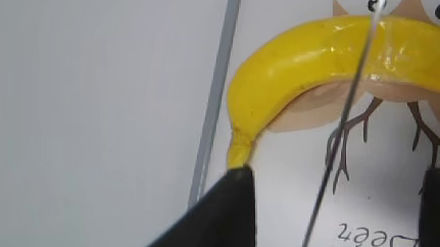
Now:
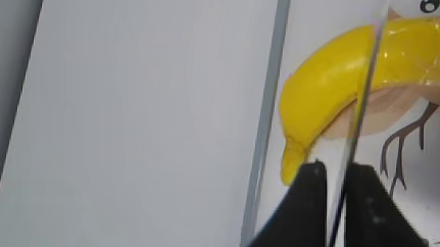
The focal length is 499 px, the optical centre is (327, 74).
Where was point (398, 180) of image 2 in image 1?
[342, 171]
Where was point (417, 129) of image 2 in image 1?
[361, 122]
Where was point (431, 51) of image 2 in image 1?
[376, 46]
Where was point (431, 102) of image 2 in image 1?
[375, 97]
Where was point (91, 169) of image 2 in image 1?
[26, 161]
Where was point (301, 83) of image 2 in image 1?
[250, 74]
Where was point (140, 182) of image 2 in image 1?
[78, 174]
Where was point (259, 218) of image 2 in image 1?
hidden
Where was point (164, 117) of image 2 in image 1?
[107, 108]
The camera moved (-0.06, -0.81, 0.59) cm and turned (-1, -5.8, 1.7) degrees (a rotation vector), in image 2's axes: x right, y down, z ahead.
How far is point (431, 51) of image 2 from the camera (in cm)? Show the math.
In image 1: (376, 46)
Lens distortion: small
Corrected for the turn = (376, 46) rotated by (1, 5.8, -1.7) degrees = (427, 35)
Parallax in y = 35 - 51 = -16 px
Pixels from centre = 35 - 74 = -39 px
Depth = (focal length * move down - pixels from centre * move ahead) / parallax = (499 * (-0.81) - (-39) * 0.59) / (-16) = (-404.19 - (-23.01)) / (-16) = -381.18 / (-16) = 23.8 cm
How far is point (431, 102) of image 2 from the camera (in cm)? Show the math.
In image 1: (375, 97)
Lens distortion: small
Corrected for the turn = (375, 97) rotated by (1, 5.8, -1.7) degrees = (427, 86)
Parallax in y = 86 - 102 = -16 px
Pixels from centre = 86 - 74 = 12 px
Depth = (focal length * move down - pixels from centre * move ahead) / parallax = (499 * (-0.81) - 12 * 0.59) / (-16) = (-404.19 - 7.08) / (-16) = -411.27 / (-16) = 25.7 cm
